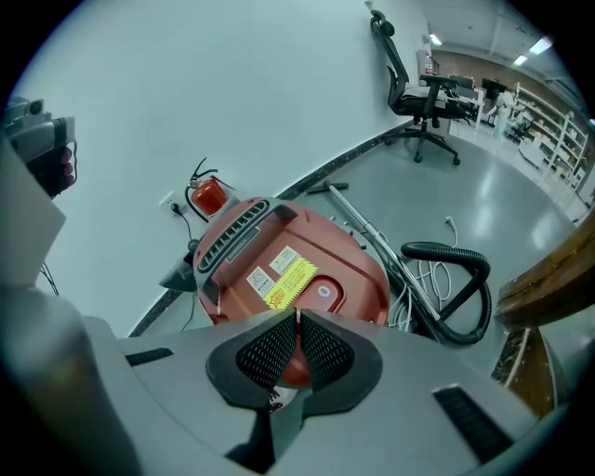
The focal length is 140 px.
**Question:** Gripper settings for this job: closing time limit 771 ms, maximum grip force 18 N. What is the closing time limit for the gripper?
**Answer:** The gripper's closing time limit is 771 ms.

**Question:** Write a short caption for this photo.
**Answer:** Robot gripper above a red machine indoors

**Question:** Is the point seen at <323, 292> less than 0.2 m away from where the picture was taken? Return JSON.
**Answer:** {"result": true}

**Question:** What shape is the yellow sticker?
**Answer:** Roughly rectangular

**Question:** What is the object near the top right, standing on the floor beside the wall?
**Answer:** It is a black office chair on a wheeled base.

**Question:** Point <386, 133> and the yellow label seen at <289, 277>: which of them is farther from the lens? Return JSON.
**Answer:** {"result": "point <386, 133>"}

